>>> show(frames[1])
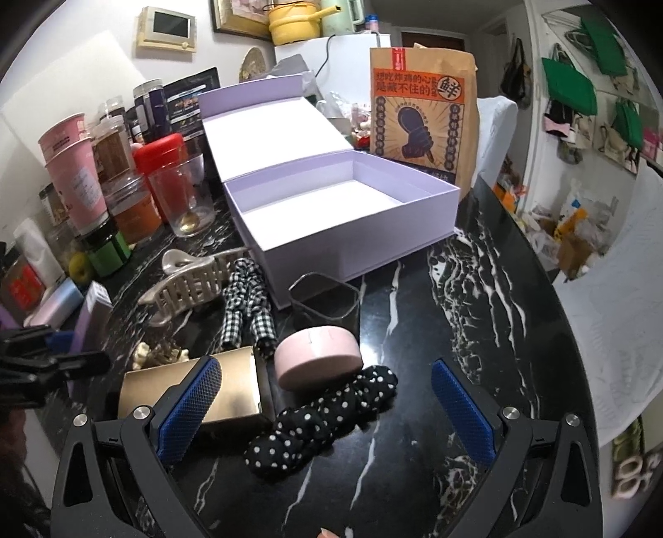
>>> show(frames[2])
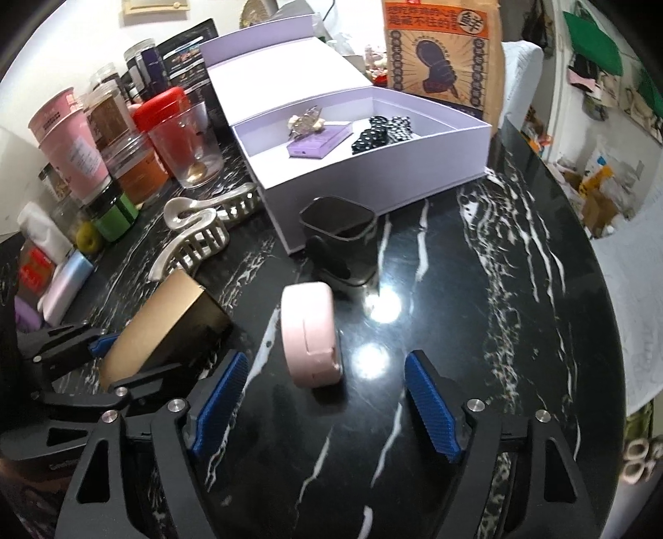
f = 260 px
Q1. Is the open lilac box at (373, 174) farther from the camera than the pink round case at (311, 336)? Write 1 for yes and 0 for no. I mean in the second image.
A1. 1

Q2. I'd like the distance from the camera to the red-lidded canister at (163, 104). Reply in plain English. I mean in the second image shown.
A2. The red-lidded canister at (163, 104) sits 26.1 cm from the camera.

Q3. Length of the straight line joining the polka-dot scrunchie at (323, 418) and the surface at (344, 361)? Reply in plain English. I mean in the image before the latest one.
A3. From the polka-dot scrunchie at (323, 418) to the surface at (344, 361) it is 3.3 cm.

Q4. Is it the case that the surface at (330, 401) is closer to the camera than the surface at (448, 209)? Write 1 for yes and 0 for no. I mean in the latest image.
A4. 1

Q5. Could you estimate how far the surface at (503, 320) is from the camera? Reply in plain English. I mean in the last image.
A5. The depth of the surface at (503, 320) is 12.9 cm.

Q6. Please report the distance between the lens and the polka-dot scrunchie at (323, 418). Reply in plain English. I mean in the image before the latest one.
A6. The picture puts the polka-dot scrunchie at (323, 418) at a depth of 12.0 cm.

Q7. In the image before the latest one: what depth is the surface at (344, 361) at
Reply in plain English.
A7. Relative to the camera, the surface at (344, 361) sits at a depth of 12.8 cm.

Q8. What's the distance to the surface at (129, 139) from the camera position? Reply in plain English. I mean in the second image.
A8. The range from the camera to the surface at (129, 139) is 25.4 cm.

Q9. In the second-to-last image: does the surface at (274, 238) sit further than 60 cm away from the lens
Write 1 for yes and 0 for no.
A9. 0

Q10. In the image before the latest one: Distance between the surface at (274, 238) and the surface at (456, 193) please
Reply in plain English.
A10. The distance of the surface at (274, 238) from the surface at (456, 193) is about 21.6 cm.

